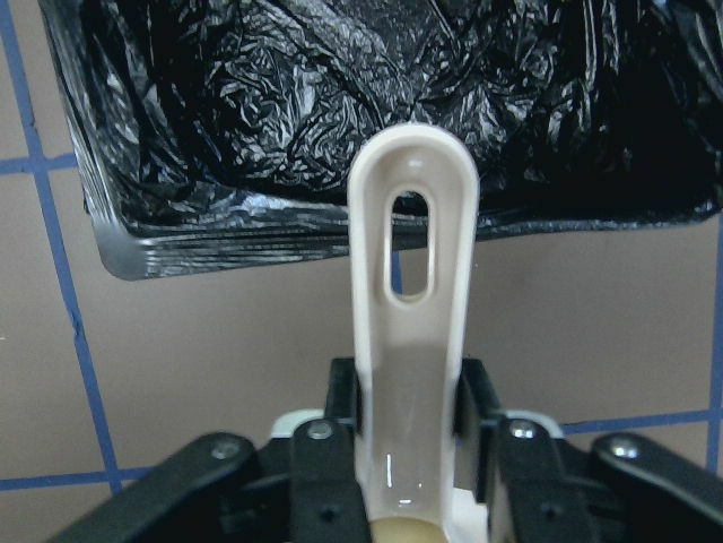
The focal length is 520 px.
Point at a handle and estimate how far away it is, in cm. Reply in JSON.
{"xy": [408, 336], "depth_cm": 15.4}
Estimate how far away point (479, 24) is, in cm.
32.6
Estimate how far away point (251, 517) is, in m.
0.103
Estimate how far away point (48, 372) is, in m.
0.378
